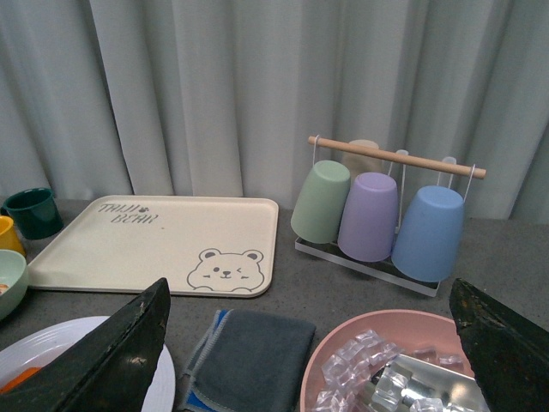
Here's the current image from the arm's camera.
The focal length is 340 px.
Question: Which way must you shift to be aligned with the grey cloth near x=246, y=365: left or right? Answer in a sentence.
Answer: With respect to the fingers, the grey cloth is located on the left.

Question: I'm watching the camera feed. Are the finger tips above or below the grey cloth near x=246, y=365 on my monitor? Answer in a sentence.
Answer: In the 2D image, the finger tips are above the grey cloth near x=246, y=365.

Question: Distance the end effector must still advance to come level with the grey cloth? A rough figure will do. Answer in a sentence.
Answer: Looking down the gripper's axis, the fingertips are behind the grey cloth by 163 mm.

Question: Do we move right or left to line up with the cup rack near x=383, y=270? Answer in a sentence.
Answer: The side of the gripper that the cup rack is on is the right.

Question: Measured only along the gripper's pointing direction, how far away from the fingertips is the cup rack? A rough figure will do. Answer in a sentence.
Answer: The approach depth from the fingertips to the cup rack is about 319 mm.

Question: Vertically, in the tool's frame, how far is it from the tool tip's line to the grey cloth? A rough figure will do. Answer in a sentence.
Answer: Looking through the wrist camera, the vertical separation between the gripper's forward line and the grey cloth is 266 mm down.

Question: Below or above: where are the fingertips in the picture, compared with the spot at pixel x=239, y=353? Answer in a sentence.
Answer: In the picture, the fingertips are above the spot at pixel x=239, y=353.

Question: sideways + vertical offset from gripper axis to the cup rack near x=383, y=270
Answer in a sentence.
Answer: The sideways and vertical offset from the gripper's axis to the cup rack near x=383, y=270 is 153 mm right and 263 mm down.

